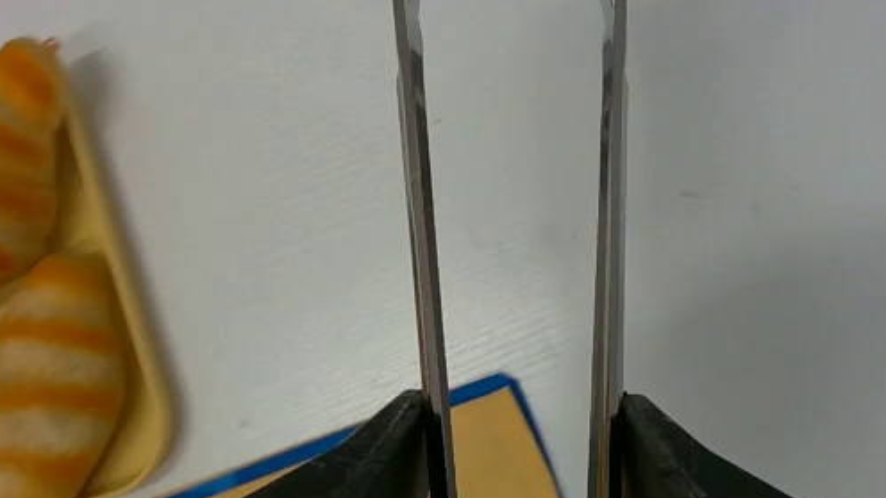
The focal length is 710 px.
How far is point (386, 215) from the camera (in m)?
0.331
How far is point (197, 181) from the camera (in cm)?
34.4
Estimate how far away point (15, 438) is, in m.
0.306
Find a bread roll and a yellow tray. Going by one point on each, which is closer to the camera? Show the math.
Bread roll: at (13, 95), depth ≈ 31.1 cm
Yellow tray: at (88, 225), depth ≈ 34.5 cm
Depths: 31.1 < 34.5
Closer: bread roll
